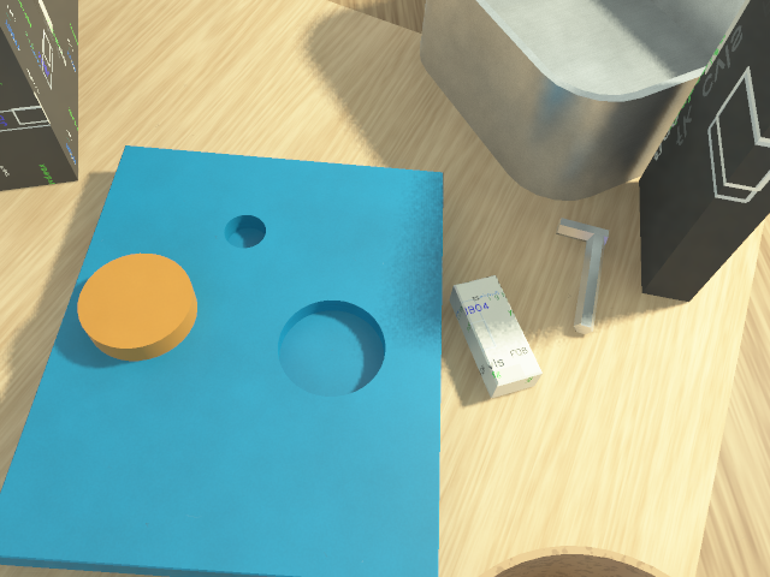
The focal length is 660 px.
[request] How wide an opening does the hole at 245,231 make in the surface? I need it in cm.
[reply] 2 centimeters
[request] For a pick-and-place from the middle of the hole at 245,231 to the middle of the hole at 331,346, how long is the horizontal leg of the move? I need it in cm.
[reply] 7 centimeters
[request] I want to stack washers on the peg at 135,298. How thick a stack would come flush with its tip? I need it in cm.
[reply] 1 centimeter
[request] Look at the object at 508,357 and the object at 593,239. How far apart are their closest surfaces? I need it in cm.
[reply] 3 centimeters
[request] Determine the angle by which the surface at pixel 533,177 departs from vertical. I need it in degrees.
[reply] 0 degrees
